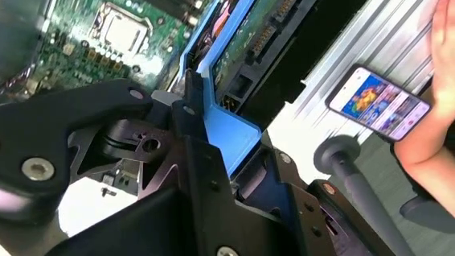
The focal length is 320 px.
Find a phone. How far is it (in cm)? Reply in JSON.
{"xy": [364, 97], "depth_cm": 48.2}
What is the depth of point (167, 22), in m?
0.41
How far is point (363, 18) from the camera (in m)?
0.43
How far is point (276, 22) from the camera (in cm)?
11.7
